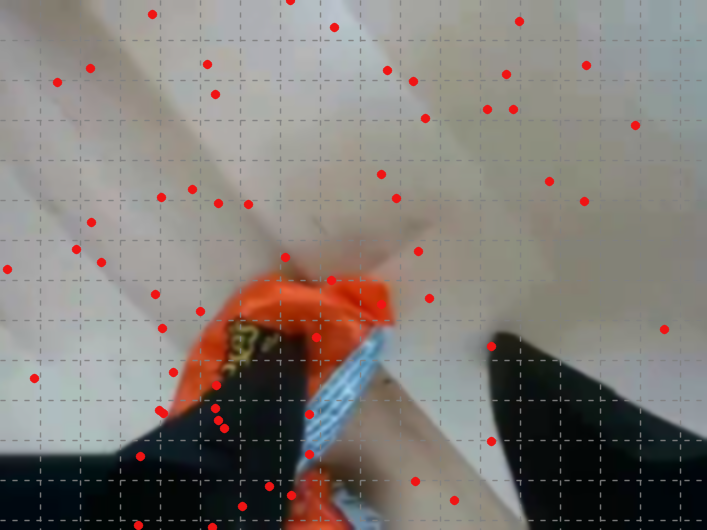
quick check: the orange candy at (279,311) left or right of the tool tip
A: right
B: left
B
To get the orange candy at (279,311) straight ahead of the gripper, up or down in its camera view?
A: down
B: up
B
